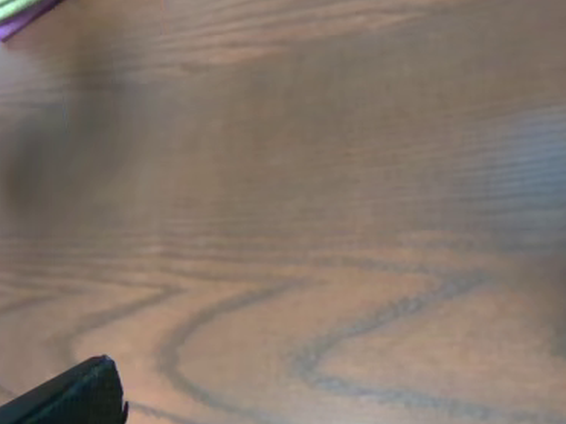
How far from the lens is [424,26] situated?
1.019ft

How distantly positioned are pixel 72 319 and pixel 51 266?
0.187 feet

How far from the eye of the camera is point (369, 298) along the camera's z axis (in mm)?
263

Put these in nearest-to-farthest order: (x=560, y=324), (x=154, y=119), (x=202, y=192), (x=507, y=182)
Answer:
(x=560, y=324), (x=507, y=182), (x=202, y=192), (x=154, y=119)

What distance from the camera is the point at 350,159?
302 millimetres

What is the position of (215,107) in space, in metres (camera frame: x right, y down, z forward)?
(-0.049, -0.078, 0.381)

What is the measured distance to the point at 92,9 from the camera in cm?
53.1

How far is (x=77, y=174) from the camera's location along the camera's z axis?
43.6 cm

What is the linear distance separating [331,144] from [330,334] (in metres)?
0.12

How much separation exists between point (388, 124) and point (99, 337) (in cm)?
23.8

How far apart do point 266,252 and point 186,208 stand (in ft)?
0.26

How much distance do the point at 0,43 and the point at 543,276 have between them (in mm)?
622

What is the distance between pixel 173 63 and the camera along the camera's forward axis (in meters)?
0.43

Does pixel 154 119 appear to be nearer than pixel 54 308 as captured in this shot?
No

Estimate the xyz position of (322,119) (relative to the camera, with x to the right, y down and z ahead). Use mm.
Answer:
(27, -61, 325)

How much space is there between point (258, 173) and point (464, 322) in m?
0.17

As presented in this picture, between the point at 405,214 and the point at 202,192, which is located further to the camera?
the point at 202,192

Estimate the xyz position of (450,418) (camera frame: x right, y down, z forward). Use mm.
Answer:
(78, 96, 220)

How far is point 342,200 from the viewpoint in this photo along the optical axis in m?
0.29

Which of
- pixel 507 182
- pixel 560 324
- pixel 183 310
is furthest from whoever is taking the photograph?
pixel 183 310

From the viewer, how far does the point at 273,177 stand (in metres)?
0.33

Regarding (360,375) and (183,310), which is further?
(183,310)

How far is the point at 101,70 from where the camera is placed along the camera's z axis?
47.7 centimetres
